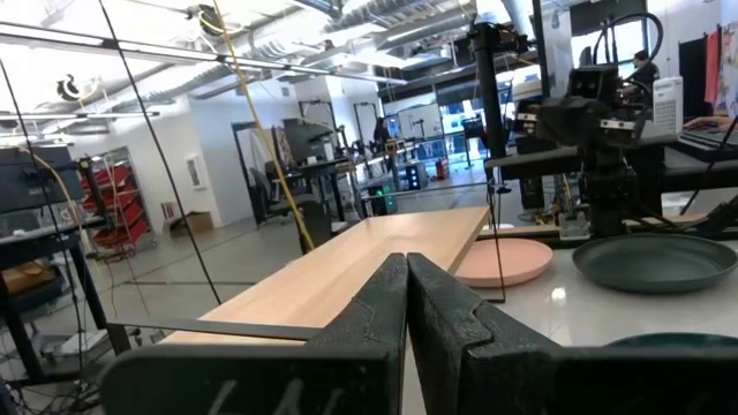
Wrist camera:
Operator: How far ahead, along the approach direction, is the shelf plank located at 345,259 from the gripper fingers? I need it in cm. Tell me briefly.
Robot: The shelf plank located at 345,259: 26.3 cm.
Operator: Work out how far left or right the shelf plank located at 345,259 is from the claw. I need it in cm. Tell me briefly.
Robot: Close to 4.0 cm left.
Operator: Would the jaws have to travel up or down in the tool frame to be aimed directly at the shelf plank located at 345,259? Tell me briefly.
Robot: Go down.
